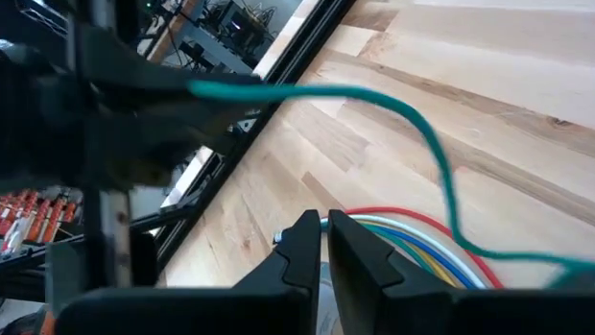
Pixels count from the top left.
Let me know whether the surface at column 506, row 198 is farther from the camera than 10 cm. Answer: Yes
The surface at column 577, row 266 is it farther from camera than the surface at column 162, row 161? Answer: Yes
What is the depth value of the surface at column 353, row 185? In centimeters, please. Answer: 33.4 cm
What's the spatial distance between the surface at column 506, row 198 and the surface at column 353, row 185? In centimeters, please. Answer: 14.3 cm
